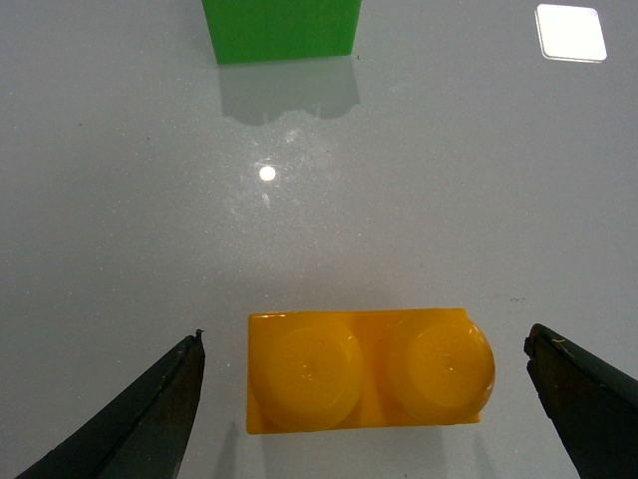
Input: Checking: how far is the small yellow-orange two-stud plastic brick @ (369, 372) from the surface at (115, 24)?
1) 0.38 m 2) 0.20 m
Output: 2)
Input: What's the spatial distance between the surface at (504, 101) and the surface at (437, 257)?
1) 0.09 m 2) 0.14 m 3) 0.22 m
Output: 1)
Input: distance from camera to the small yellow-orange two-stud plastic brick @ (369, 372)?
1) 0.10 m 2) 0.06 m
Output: 1)
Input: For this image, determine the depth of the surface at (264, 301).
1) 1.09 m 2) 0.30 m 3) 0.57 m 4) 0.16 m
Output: 4)
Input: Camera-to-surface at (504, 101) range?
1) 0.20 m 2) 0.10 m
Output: 1)
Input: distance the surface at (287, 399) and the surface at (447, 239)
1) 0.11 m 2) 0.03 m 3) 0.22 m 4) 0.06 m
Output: 1)
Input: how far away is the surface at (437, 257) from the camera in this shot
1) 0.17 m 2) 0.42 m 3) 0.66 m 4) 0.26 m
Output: 1)
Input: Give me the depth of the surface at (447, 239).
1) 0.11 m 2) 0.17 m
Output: 2)
